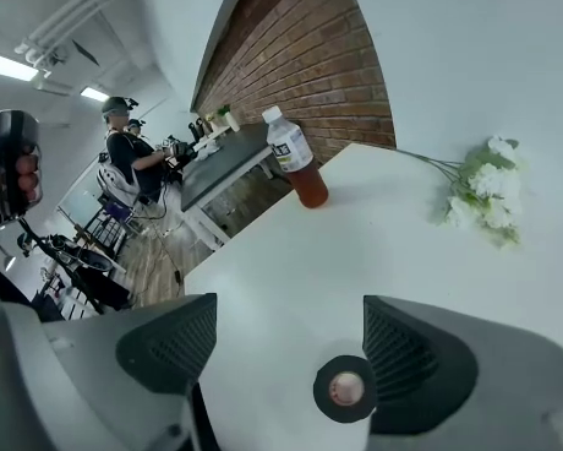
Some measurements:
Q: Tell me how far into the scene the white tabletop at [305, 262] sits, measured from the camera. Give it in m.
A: 0.319 metres
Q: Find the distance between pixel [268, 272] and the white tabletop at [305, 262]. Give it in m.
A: 0.073 metres
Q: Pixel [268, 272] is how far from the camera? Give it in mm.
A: 343 millimetres
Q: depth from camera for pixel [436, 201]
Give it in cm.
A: 25.3 centimetres
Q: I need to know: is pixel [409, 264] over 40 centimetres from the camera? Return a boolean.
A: False
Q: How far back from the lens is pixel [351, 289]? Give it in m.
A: 0.252 metres
